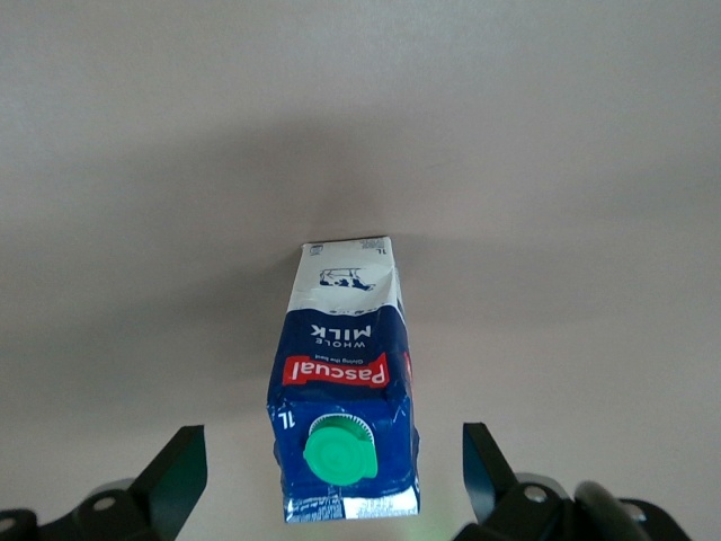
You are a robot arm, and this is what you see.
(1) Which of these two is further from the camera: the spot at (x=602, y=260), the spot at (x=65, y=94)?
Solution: The spot at (x=602, y=260)
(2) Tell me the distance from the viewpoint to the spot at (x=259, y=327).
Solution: 40.9 cm
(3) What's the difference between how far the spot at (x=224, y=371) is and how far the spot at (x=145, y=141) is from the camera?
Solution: 9.1 cm
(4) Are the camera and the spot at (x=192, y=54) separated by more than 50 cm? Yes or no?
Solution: No
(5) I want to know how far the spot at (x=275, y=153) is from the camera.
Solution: 34.3 cm
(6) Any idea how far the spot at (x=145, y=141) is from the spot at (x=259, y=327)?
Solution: 18.4 cm
